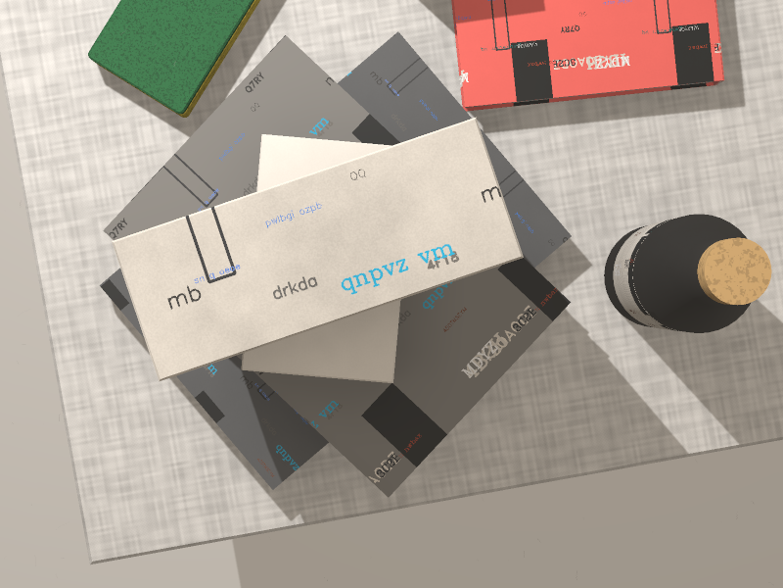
From the viewpoint of this photo, the point at 402,252 is 66 cm away.
Between the bottle at 686,273 and the box at 317,249, the one more in the foreground is the box.
Seen from the camera, of the point at 567,54 and the point at 460,569 the further one is the point at 460,569.
The z-distance from the camera to the point at 616,0 is 94 cm.
From the lens, the point at 737,210 is about 97 cm away.
The point at 366,133 is at a depth of 92 cm.
